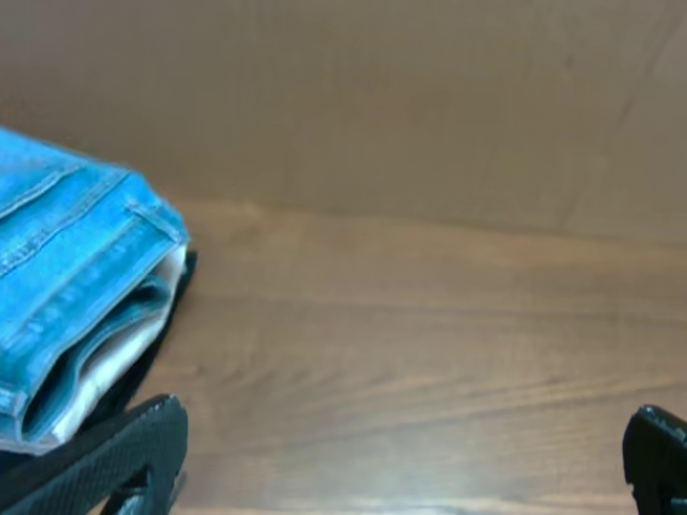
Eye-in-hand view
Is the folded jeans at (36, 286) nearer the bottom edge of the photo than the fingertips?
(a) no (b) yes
a
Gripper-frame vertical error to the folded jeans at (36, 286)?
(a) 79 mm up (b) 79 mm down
b
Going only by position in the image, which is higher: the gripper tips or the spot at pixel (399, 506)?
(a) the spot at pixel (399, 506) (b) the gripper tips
b
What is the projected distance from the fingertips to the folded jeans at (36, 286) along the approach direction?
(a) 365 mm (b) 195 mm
b
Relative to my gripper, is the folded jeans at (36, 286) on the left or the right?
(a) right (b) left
b
